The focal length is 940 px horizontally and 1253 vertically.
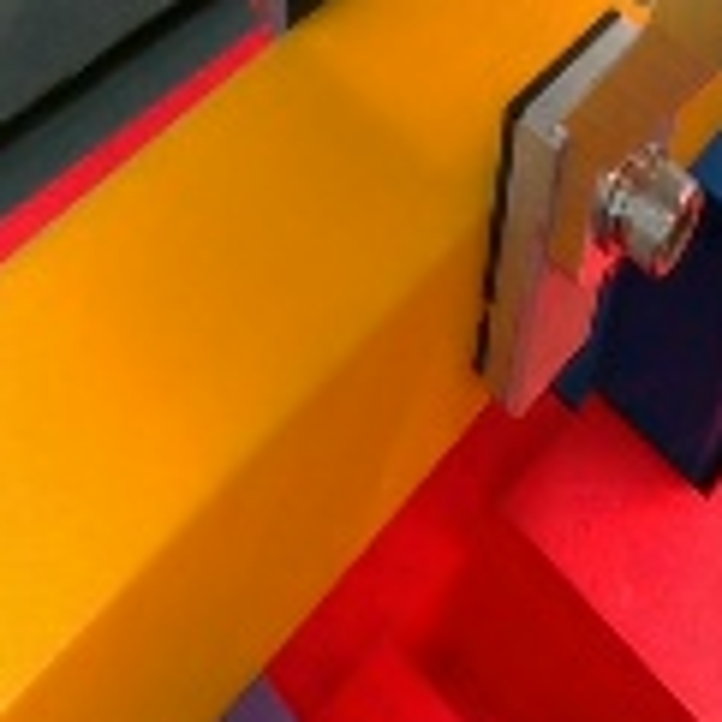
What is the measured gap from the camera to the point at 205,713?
0.118m

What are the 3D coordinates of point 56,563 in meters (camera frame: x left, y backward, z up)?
(0.030, -0.092, -0.015)

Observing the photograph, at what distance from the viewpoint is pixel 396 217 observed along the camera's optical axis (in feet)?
0.380

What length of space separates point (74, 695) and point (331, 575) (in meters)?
0.044

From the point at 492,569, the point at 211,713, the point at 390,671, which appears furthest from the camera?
the point at 492,569

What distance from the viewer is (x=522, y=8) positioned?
0.137 meters

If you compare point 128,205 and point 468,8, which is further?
point 468,8

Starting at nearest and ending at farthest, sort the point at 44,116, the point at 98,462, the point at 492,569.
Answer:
the point at 98,462 < the point at 492,569 < the point at 44,116

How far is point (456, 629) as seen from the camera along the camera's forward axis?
0.230 m

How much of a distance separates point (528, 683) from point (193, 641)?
13.7cm

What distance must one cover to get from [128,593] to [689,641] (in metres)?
0.134

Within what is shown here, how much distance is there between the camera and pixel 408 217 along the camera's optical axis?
4.56 inches

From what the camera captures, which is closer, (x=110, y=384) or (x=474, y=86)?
(x=110, y=384)

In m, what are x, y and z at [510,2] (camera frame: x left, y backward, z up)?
(-0.022, -0.138, 0.039)

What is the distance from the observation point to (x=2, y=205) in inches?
13.05

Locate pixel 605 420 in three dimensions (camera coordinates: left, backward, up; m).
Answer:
(-0.056, -0.214, -0.010)

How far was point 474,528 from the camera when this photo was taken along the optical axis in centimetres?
21.5

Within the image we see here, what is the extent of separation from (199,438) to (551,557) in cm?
11.7

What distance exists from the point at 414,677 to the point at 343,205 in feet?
0.306

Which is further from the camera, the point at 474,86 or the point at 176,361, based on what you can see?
the point at 474,86

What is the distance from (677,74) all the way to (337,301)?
0.042m

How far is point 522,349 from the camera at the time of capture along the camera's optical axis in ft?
0.403

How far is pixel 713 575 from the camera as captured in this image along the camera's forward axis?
0.639 ft
